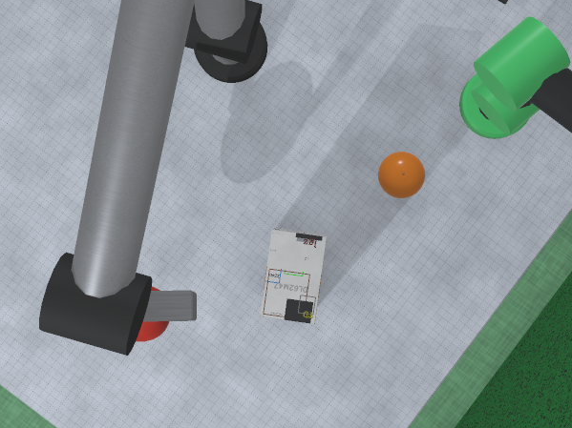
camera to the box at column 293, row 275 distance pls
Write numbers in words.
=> Four feet
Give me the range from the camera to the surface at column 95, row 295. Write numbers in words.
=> Three feet
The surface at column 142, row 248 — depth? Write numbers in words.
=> Five feet
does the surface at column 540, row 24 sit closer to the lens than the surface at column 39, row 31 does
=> Yes
